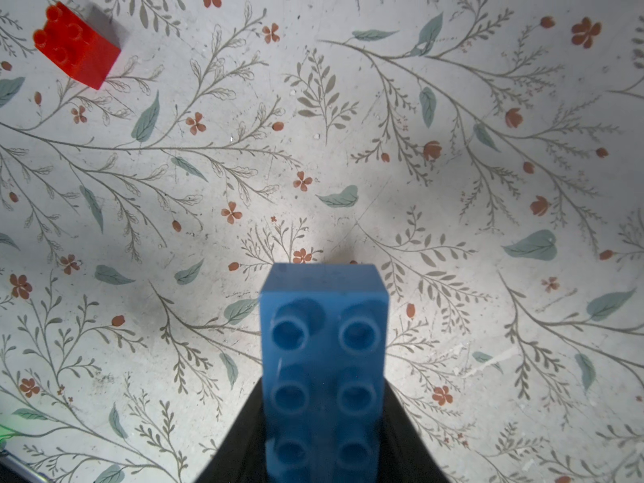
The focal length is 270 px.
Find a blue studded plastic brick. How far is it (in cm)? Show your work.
Pixel: (322, 304)
Opposite edges: (263, 373), (382, 373)
Size in the image = 382 − 263 = 119 px
True size ≈ 3.1 cm
Depth = focal length × true size / size in the image = 270 × 3.1 / 119 = 7.0 cm
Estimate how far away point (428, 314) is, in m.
0.187
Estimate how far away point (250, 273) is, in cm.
19.5
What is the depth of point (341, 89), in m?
0.179
